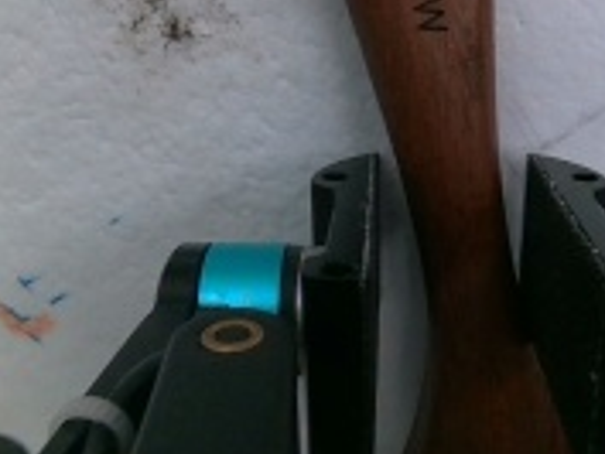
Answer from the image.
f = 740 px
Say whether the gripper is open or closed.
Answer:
The gripper is open, with a gap between its jaws.
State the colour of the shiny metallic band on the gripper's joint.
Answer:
The shiny band is turquoise blue.
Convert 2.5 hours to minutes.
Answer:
150 minutes
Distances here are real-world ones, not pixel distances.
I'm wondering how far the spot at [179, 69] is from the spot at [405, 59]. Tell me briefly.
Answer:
3 centimeters
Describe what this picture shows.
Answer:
A black robotic gripper has its two jaws on either side of a brown wooden utensil lying on a stained, whitish surface.
